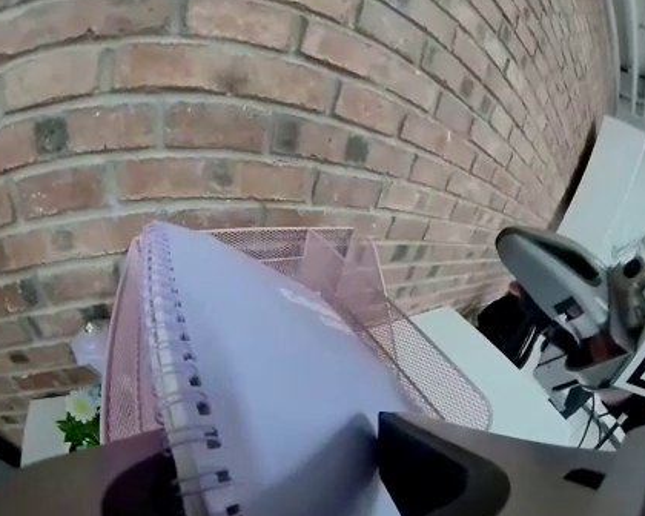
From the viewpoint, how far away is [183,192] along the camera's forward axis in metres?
0.25

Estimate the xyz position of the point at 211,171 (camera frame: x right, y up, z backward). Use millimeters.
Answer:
(-126, 103, -251)

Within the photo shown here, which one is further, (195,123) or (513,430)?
(513,430)

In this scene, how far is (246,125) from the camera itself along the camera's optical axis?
0.802 ft

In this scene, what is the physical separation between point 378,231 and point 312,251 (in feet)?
0.51

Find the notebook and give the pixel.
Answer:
(261, 367)

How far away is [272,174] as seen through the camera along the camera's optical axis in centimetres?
28.8

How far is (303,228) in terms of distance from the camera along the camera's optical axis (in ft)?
1.12

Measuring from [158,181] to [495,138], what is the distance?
2.127 ft

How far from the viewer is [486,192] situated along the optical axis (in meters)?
0.55

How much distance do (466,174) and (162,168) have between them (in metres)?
0.55

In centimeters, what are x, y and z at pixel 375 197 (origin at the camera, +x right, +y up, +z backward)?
(8.8, 10.3, -38.7)

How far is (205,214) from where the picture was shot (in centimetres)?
27.0

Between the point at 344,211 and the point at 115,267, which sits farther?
the point at 344,211

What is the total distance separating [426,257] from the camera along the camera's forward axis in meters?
0.56

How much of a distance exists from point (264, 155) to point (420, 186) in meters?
0.29

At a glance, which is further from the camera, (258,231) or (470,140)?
(470,140)

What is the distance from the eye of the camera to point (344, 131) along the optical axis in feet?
0.99
